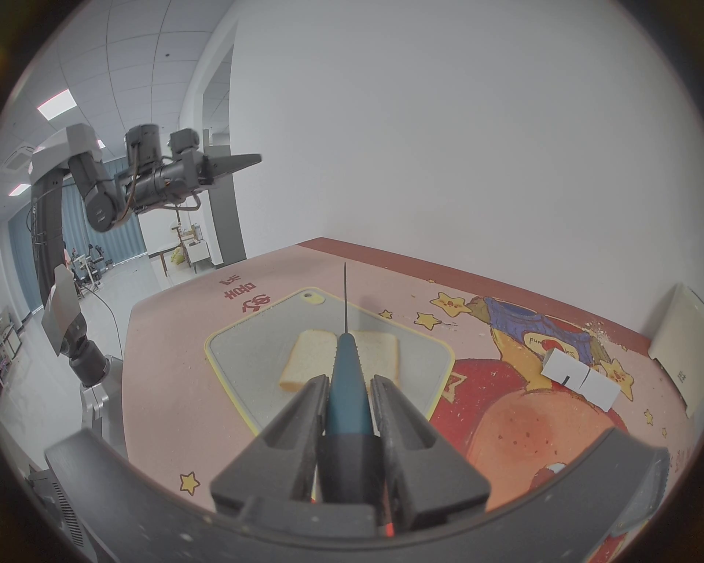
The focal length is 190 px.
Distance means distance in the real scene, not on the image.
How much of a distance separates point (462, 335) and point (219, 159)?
0.414 metres

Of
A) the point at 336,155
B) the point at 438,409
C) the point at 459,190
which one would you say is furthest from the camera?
the point at 336,155

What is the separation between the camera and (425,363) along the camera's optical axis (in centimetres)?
18.5

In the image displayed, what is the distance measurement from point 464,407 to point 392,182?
18.45 inches

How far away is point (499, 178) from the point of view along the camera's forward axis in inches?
11.19

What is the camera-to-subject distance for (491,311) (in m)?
0.263

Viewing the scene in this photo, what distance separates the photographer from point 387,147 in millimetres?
408

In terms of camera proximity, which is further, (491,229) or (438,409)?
(491,229)

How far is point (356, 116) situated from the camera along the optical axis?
16.43 inches

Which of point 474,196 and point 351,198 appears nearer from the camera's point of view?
point 474,196

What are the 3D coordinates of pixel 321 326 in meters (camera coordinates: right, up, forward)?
(-0.040, -0.060, 0.244)

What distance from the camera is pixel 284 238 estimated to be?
0.837 metres

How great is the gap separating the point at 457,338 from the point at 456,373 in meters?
0.057

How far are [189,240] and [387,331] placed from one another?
10.069 feet

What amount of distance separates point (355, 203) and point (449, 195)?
264 mm

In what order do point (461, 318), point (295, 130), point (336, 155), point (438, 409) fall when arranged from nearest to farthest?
1. point (438, 409)
2. point (461, 318)
3. point (336, 155)
4. point (295, 130)

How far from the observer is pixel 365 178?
1.574 ft

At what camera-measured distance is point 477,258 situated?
0.371 m

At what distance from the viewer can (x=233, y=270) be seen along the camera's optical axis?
0.418 m

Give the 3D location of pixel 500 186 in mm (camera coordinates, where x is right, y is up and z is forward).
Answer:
(293, 185, 289)

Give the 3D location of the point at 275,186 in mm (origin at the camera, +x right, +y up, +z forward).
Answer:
(-335, 419, 754)

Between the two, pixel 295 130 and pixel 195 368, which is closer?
pixel 195 368

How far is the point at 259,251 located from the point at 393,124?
987 mm
